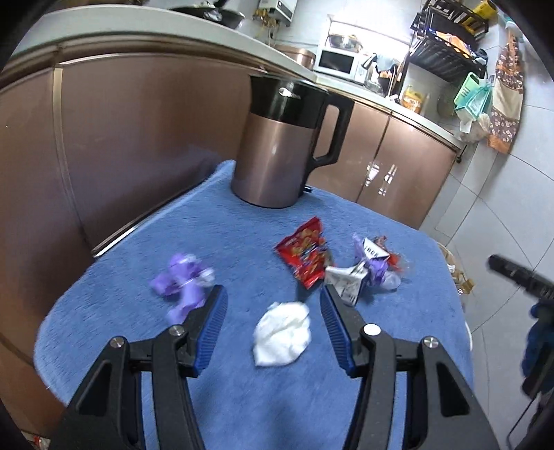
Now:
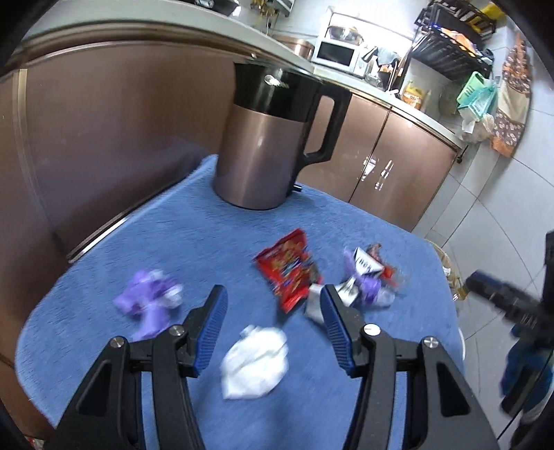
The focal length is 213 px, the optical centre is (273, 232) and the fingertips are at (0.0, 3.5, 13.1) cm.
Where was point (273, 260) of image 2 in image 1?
[292, 247]
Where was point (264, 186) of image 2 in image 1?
[278, 187]
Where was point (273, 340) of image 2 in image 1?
[298, 310]
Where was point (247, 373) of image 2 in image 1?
[276, 341]
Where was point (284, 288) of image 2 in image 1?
[303, 270]
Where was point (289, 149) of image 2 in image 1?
[300, 153]
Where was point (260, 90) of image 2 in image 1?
[275, 101]
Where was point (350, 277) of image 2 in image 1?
[360, 261]
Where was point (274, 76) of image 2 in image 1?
[287, 88]
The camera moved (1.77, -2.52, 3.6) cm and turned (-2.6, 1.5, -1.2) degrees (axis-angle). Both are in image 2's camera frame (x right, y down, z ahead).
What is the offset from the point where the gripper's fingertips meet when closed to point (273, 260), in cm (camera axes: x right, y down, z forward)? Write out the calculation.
Match in image 1: (292, 247)
Lens distortion: small
With the camera's turn undone = (292, 247) rotated by (2.6, -1.5, 1.2) degrees = (286, 238)
Shift in y = 238 − 260 = -22 px
Pixels from centre = 238 − 232 = 6 px
Depth = (focal length × move down − pixels from centre × move ahead) ÷ shift = (213 × (-2.52) − 6 × 3.6) ÷ (-22) = (-536.76 − 21.6) ÷ (-22) = -558.36 ÷ (-22) = 25.4 cm
Right of the camera = (x − centre x) × depth ÷ focal length = (273 − 273) × 25.4 ÷ 213 = 0.0 cm
Down from the camera = (y − centre y) × depth ÷ focal length = (260 − 232) × 25.4 ÷ 213 = 3.3 cm
Offset = (right, down, depth) − fingertips = (0.0, 3.3, 25.4) − (0.0, 3.5, 13.1) = (0.0, -0.2, 12.3) cm
Between the fingers? no
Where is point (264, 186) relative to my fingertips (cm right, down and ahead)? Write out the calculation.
Match in image 1: (278, 187)
Lens distortion: small
With the camera's turn undone = (278, 187) rotated by (2.6, -1.5, 1.2) degrees = (273, 177)
Shift in x = 273 − 264 = 9 px, too small to triangulate
Depth by eye ≈ 34.2 cm
Right of the camera ≈ -1.6 cm
Down from the camera ≈ -7.7 cm
Offset = (right, down, depth) − fingertips = (-1.6, -7.7, 34.2) − (0.0, 3.5, 13.1) = (-1.6, -11.2, 21.1) cm
Between the fingers? no
